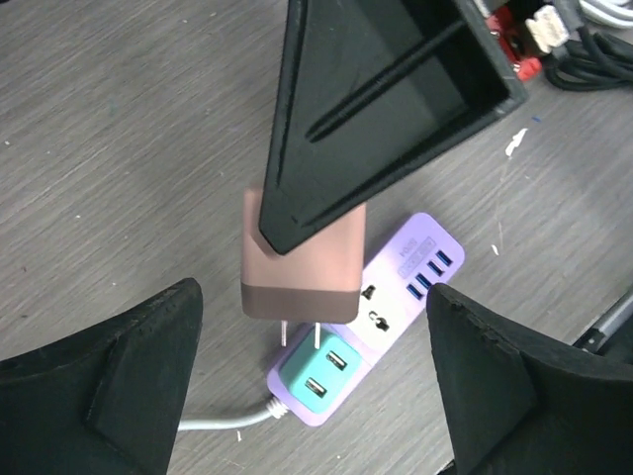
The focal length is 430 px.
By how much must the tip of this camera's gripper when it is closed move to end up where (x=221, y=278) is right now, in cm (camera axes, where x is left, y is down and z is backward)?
(6.6, 1.0, -15.3)

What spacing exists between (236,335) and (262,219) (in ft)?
0.625

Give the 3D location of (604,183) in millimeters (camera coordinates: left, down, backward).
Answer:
(-238, -45, -348)

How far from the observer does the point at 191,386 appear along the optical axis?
0.293 m

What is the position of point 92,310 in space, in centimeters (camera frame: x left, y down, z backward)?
(15.2, 4.9, -29.0)

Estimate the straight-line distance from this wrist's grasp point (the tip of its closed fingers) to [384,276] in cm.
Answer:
14.4

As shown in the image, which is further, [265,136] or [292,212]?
[265,136]

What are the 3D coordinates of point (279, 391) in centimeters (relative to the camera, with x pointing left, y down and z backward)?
(2.3, 9.7, -26.8)

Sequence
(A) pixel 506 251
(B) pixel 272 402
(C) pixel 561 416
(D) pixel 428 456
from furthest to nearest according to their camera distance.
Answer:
1. (A) pixel 506 251
2. (D) pixel 428 456
3. (B) pixel 272 402
4. (C) pixel 561 416

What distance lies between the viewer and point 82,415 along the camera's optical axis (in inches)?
2.96

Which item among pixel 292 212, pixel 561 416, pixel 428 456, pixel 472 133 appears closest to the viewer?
pixel 561 416

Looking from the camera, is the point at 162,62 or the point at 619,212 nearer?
the point at 162,62

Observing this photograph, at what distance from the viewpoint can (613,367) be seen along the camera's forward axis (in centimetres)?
7.4

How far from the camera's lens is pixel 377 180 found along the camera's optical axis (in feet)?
0.392

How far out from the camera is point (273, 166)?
123 mm

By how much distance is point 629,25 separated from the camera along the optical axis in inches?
13.73

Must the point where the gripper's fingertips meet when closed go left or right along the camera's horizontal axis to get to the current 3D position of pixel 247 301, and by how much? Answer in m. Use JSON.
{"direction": "left", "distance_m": 0.022}

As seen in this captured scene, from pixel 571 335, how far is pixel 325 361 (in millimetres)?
220

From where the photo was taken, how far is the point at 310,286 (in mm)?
139

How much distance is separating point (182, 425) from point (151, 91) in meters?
0.234

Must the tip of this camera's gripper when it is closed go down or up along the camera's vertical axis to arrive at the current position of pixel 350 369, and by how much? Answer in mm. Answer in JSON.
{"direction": "down", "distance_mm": 53}

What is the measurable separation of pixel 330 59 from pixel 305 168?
0.030 metres

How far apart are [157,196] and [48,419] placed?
0.833ft

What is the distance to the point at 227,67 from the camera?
31.8cm

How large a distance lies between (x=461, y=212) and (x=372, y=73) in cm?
23.9

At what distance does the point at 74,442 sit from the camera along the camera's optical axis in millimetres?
73

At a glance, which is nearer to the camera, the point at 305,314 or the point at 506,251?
the point at 305,314
